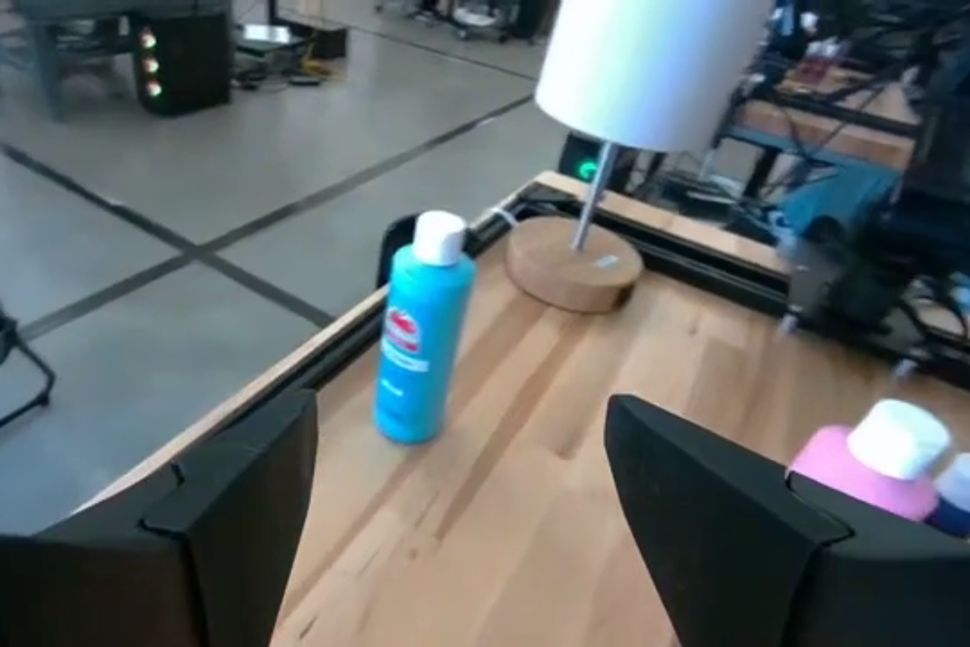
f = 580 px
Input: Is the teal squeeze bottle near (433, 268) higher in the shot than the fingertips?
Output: yes
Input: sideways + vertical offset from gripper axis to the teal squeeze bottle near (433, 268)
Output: left: 0.2 centimetres; down: 2.7 centimetres
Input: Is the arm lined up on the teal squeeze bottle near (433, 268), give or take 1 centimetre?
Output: no
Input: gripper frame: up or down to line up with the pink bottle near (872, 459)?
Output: down
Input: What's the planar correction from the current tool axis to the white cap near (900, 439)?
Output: right: 19.0 centimetres; down: 7.0 centimetres
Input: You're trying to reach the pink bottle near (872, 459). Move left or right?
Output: right
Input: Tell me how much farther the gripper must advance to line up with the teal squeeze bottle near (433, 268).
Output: ~23.0 centimetres
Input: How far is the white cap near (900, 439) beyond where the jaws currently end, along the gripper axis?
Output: ~11.4 centimetres
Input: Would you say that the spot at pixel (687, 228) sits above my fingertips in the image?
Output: yes
